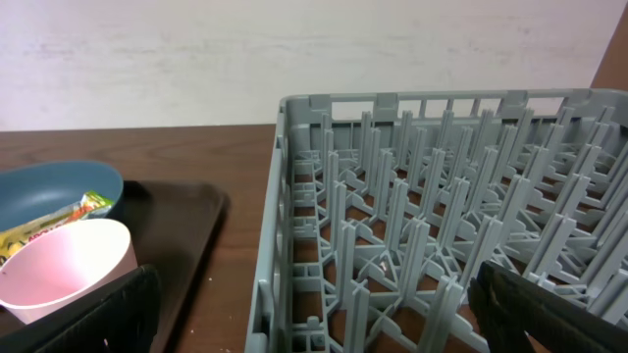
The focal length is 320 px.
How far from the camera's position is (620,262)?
0.248 metres

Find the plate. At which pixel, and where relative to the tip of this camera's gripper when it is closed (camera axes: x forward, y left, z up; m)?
(49, 186), offset (0.296, 0.324, 0.020)

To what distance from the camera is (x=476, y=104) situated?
0.443 metres

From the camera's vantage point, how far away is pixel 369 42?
537mm

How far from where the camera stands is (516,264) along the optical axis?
298mm

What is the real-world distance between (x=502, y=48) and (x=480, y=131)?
0.737ft

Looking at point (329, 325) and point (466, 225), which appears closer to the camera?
point (329, 325)

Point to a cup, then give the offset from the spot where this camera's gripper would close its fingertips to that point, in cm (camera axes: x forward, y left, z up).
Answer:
(69, 270), offset (14.3, 18.2, -3.7)

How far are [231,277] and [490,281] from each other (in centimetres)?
25.9

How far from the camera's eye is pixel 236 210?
390mm

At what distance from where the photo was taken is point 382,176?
32.5 centimetres

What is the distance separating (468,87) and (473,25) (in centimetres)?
10.6

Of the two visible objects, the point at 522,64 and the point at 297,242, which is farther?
the point at 522,64

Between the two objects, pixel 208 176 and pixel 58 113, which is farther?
pixel 58 113

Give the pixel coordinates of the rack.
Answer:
(442, 197)

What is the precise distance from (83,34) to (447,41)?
60.7 cm

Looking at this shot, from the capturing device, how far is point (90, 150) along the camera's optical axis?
1.746 ft

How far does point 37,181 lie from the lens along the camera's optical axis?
38.7cm

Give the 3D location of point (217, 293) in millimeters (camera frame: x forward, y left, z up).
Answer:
(288, 85, -108)

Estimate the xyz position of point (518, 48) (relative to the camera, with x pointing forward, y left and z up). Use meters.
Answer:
(0.548, -0.361, 0.220)
